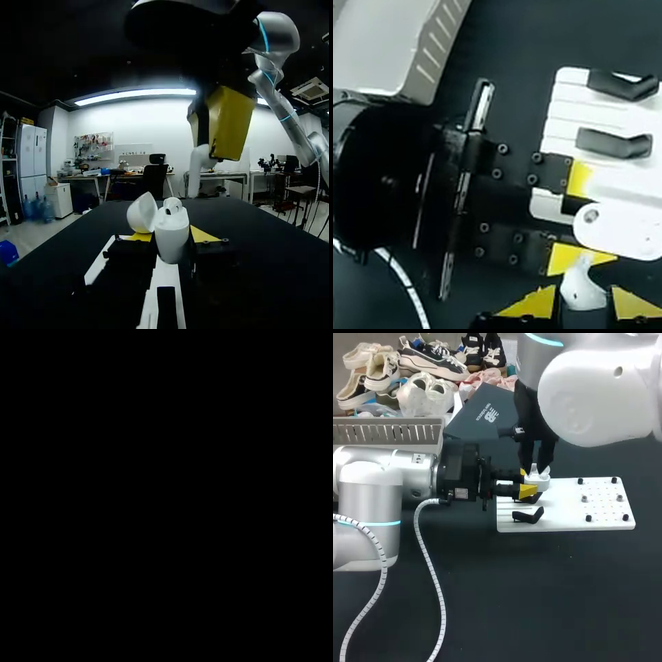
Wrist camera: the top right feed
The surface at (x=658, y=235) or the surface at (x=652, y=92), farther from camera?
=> In this photo, of the surface at (x=658, y=235) and the surface at (x=652, y=92), the more distant one is the surface at (x=652, y=92).
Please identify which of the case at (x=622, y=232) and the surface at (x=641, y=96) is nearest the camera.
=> Checking the case at (x=622, y=232) against the surface at (x=641, y=96), the one with less depth is the case at (x=622, y=232).
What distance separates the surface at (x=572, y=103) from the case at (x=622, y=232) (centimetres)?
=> The Euclidean distance from the surface at (x=572, y=103) to the case at (x=622, y=232) measures 18.8 centimeters.
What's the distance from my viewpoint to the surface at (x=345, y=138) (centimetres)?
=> The surface at (x=345, y=138) sits 11.1 centimeters from the camera.
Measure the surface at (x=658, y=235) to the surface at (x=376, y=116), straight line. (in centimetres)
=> distance from the surface at (x=658, y=235) to the surface at (x=376, y=116) is roughly 14.6 centimeters
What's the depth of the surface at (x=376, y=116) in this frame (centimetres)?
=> The depth of the surface at (x=376, y=116) is 13.2 centimeters.
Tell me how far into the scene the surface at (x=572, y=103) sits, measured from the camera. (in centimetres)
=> The distance from the camera to the surface at (x=572, y=103) is 29.7 centimeters.
